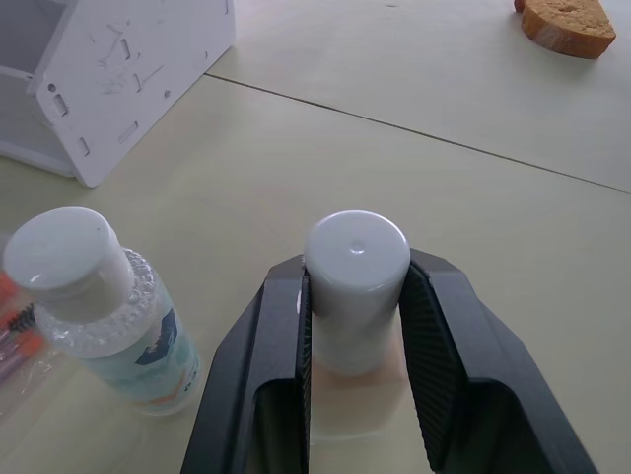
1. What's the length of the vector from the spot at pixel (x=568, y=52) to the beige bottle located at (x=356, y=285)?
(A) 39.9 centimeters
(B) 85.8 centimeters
(A)
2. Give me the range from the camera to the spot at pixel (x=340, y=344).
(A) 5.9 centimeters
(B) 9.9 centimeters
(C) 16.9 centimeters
(B)
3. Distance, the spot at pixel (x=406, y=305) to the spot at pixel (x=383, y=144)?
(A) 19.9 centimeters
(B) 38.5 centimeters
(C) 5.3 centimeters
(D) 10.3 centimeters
(A)
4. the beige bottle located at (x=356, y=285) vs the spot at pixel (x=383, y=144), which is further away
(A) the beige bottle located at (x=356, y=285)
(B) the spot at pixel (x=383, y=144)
(B)
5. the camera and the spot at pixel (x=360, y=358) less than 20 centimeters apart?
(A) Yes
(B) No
(A)
